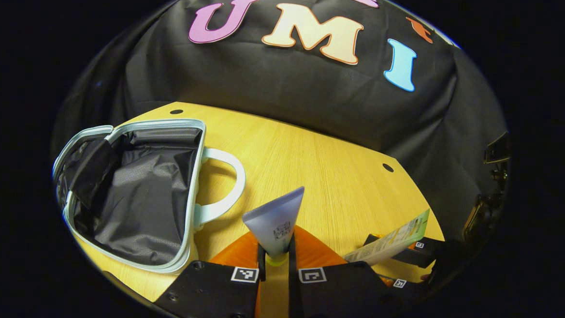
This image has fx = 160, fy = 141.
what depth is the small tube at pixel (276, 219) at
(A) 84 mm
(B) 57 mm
(A)
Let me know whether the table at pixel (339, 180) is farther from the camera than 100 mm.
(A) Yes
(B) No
(A)
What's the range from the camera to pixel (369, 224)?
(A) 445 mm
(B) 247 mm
(B)
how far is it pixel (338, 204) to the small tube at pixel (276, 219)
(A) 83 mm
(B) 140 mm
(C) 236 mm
(C)
